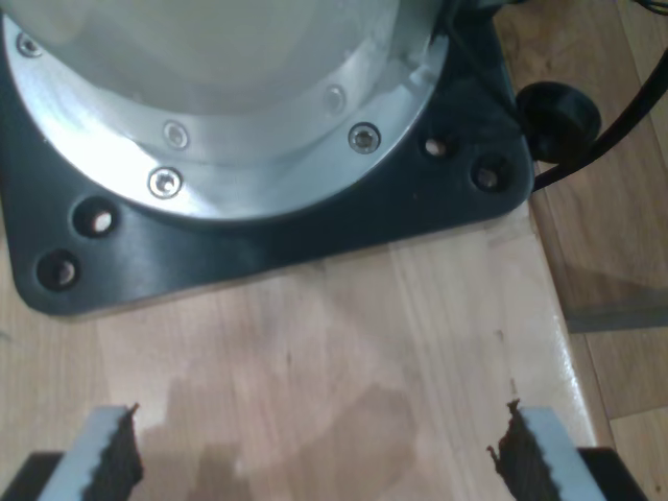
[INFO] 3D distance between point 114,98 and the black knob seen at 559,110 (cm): 11.7
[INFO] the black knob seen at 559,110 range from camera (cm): 17.6
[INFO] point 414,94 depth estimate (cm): 17.0
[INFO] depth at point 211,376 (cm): 17.3
